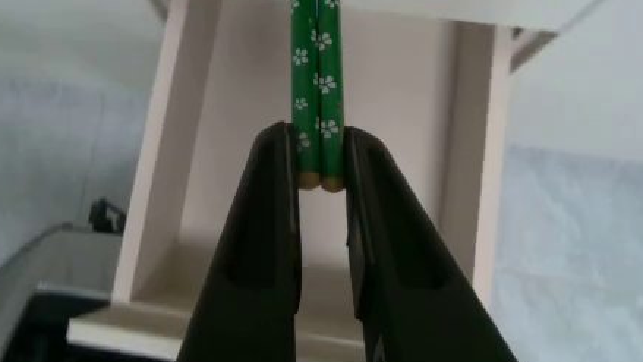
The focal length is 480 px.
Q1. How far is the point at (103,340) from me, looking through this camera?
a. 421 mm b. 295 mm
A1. a

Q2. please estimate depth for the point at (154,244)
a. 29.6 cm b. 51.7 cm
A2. b

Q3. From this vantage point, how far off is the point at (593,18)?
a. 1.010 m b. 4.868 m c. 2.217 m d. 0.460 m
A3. d

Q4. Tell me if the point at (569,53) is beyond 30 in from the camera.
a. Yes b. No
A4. b

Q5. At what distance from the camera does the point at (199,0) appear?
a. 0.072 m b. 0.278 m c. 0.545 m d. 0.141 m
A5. c

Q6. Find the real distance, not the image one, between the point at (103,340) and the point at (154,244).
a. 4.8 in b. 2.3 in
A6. a

